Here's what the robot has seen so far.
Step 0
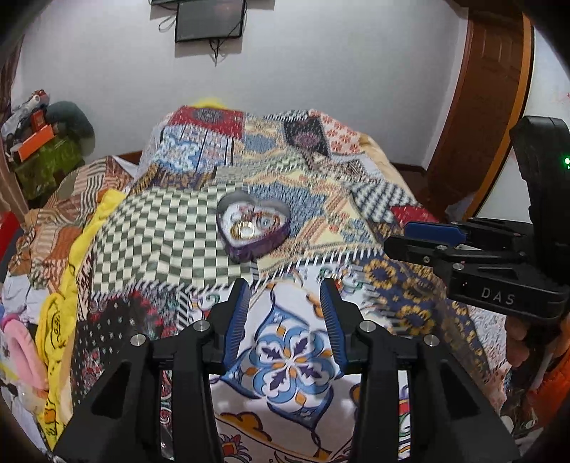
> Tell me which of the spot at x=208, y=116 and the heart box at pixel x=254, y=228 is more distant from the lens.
The spot at x=208, y=116.
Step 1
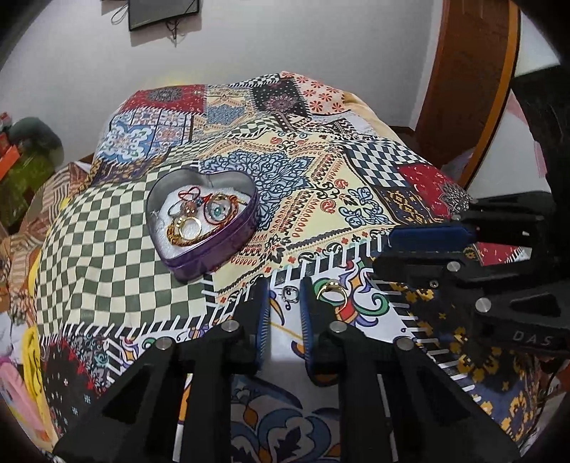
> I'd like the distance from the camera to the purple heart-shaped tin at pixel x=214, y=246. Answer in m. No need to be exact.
0.15 m.
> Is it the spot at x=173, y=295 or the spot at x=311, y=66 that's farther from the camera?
The spot at x=311, y=66.
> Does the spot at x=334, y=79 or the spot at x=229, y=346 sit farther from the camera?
The spot at x=334, y=79.
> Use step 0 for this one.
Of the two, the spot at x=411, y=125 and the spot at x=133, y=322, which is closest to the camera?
The spot at x=133, y=322.
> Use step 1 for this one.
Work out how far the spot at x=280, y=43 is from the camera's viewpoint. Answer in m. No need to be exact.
0.97 m.
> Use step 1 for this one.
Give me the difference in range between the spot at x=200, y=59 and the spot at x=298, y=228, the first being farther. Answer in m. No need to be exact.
0.74 m.
